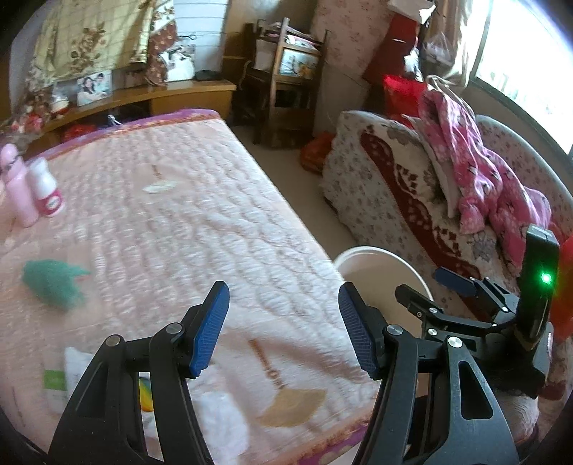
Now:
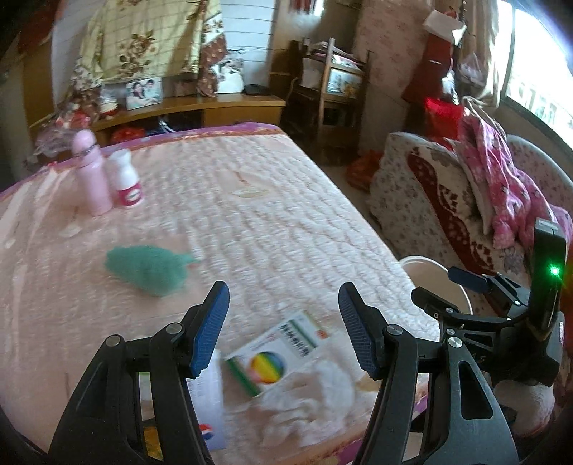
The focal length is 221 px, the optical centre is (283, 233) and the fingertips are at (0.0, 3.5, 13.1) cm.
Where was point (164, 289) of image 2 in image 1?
[61, 304]
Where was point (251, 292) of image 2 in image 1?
[143, 304]
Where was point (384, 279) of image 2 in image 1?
[305, 284]
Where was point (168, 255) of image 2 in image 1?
[61, 269]
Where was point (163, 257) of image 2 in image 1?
[56, 271]
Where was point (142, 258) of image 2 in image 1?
[41, 273]
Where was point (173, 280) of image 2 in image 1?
[64, 294]
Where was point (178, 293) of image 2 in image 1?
[77, 307]
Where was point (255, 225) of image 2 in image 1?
[158, 225]
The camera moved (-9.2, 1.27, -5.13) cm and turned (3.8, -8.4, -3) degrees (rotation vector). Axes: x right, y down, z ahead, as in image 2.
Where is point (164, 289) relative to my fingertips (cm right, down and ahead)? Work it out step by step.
Match in image 1: (61, 304)
Lens distortion: too large to triangulate
Depth by eye: about 22.2 cm
Right of the camera: about -13.7 cm
Down from the camera: about 6.4 cm
Offset = (right, down, depth) - fingertips = (-13.7, 6.4, 22.2) - (0.0, 3.5, 13.1) = (-13.7, 2.9, 9.1) cm
Between the fingers? no
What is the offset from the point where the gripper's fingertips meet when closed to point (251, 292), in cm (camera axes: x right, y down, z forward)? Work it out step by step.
Match in image 1: (143, 304)
Lens distortion: too large to triangulate
Depth by eye: about 27.0 cm
Right of the camera = (x - centre x) * depth / focal length = (251 - 283) * 27.0 / 221 = -3.9 cm
Down from the camera = (y - centre y) * depth / focal length = (292 - 233) * 27.0 / 221 = 7.2 cm
Offset = (right, down, depth) - fingertips = (-3.9, 7.2, 27.0) - (0.0, 3.5, 13.1) = (-3.9, 3.7, 13.9) cm
Between the fingers? no
